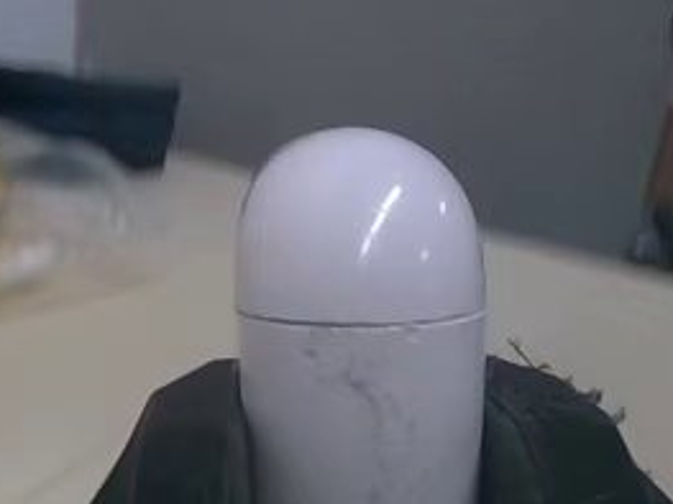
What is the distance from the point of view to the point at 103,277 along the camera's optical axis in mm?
559

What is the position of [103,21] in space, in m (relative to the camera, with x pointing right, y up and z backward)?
(-0.215, 0.210, -0.914)

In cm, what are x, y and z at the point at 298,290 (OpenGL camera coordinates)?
(-0.3, -0.3, -7.6)

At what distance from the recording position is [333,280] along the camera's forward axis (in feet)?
0.248

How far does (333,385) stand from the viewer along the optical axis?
0.249ft

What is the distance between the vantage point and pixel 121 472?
0.073m

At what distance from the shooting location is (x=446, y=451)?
78 millimetres

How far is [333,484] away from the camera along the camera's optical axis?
0.076 meters

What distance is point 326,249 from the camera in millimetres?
77

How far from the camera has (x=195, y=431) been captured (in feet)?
0.253

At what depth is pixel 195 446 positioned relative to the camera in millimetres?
75
